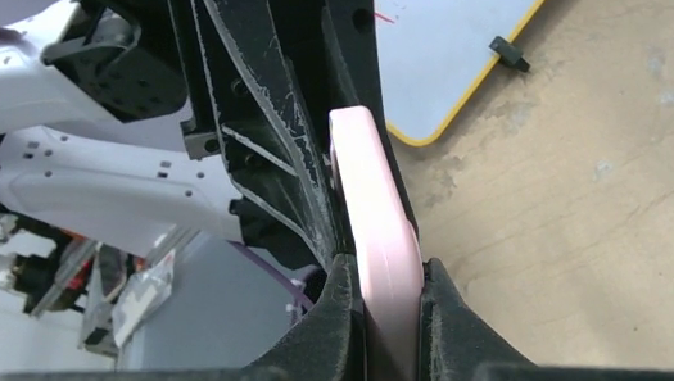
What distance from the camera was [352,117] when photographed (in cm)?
14.9

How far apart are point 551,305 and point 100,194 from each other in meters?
0.361

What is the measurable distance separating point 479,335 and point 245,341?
0.606 meters

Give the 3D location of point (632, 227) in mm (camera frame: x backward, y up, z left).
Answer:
(-355, -25, -199)

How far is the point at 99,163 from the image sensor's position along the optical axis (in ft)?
1.542

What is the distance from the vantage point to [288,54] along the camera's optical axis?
8.11 inches

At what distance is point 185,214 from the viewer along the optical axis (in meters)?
0.475

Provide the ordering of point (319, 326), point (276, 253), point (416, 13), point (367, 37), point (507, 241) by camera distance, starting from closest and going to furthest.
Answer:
point (319, 326), point (367, 37), point (507, 241), point (276, 253), point (416, 13)

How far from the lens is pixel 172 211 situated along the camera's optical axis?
1.557 ft

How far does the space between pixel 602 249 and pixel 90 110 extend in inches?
13.44

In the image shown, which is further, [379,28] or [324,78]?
[379,28]

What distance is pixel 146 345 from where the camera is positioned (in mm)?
879

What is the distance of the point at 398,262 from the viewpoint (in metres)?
0.110

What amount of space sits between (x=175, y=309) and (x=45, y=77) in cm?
57.3

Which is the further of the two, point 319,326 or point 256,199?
point 256,199

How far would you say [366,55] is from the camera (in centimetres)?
19.3

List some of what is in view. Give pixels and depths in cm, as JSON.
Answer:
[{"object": "pale pink soft-rimmed phone case", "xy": [374, 187], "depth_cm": 12.5}]

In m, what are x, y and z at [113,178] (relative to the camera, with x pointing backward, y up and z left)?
(-0.464, 0.009, 0.175)
